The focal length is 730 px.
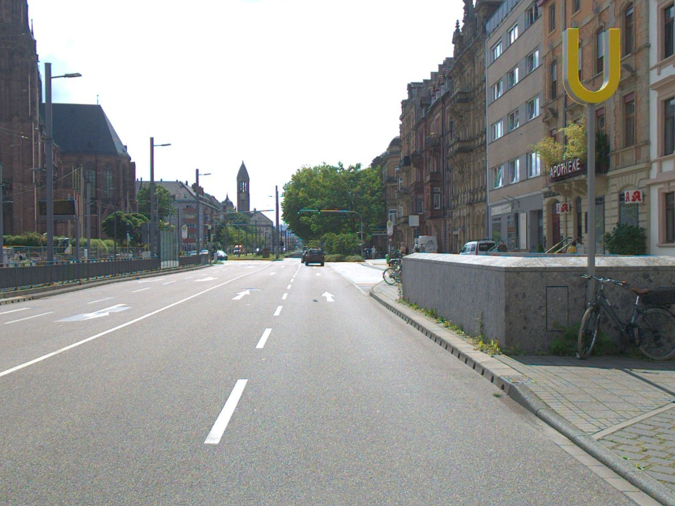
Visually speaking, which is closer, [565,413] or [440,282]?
[565,413]

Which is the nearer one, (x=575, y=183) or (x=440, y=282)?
(x=440, y=282)

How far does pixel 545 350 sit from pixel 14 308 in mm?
16613

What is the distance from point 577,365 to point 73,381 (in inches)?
244

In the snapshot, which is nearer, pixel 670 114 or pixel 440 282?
pixel 440 282

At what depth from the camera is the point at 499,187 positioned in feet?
174

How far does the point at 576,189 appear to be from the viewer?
37.0 metres

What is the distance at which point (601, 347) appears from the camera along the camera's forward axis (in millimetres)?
10511

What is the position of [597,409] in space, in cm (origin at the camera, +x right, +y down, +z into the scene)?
(249, 143, 708)

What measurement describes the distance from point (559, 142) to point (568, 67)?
102 feet

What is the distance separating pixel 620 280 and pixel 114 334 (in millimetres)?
8636

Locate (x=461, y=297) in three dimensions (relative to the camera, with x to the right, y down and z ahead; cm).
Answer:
(233, 80, 1372)

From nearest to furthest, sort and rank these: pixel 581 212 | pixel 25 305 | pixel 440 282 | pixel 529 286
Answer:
pixel 529 286, pixel 440 282, pixel 25 305, pixel 581 212

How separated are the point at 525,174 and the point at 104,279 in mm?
26707

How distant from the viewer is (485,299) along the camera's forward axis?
1191 cm

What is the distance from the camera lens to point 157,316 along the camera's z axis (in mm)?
16827

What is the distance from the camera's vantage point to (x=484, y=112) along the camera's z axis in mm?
56862

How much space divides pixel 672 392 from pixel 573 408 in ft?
5.18

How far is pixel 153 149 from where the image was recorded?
163 feet

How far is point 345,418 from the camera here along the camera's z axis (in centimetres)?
682

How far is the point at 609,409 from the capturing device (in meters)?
7.05

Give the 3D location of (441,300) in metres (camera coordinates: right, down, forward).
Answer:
(2.24, 0.98, 15.75)

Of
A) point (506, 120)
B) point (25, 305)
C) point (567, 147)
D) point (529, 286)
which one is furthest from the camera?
point (506, 120)
